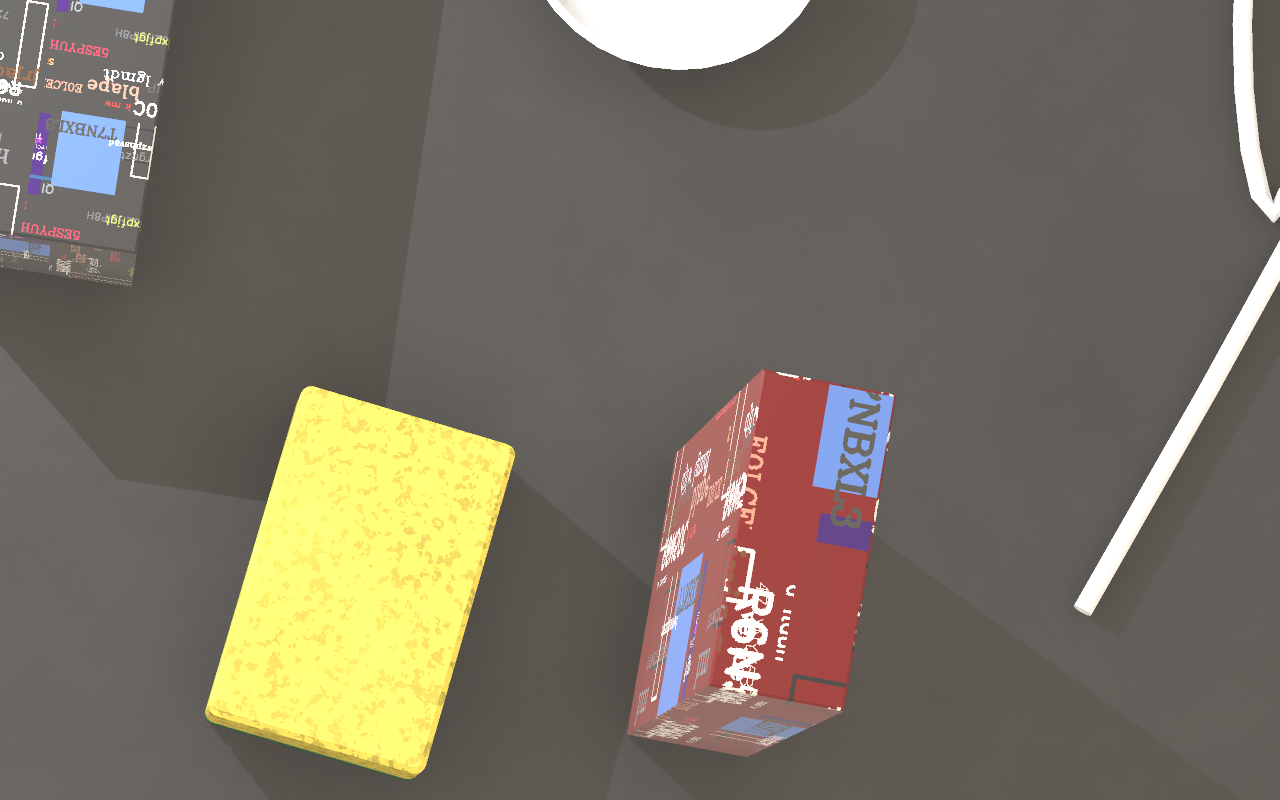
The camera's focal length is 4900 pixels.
Please report the distance between the lens and the sponge at <360, 584>.
[A] 3.27 metres
[B] 6.77 metres
[C] 1.58 metres
C
I want to know how far the box at <763, 566> is from the camera.
[A] 0.72 metres
[B] 1.44 metres
B
How distant is the box at <763, 566> from the sponge at <360, 584>?
[A] 0.19 metres
[B] 0.10 metres
A
Please report the distance between the lens and the surface at <970, 96>.
[A] 2.89 metres
[B] 1.67 metres
B
Measure the straight-line distance from the surface at <970, 96> to the surface at <119, 231>.
[A] 0.55 metres
[B] 0.30 metres
B
Camera-to-surface at <119, 231> range?
[A] 5.98 metres
[B] 1.56 metres
[C] 3.05 metres
[D] 0.79 metres
B
How far does the surface at <170, 413> lie from the point of view of this shot?
[A] 0.43 metres
[B] 0.83 metres
[C] 1.62 metres
[D] 3.15 metres
C
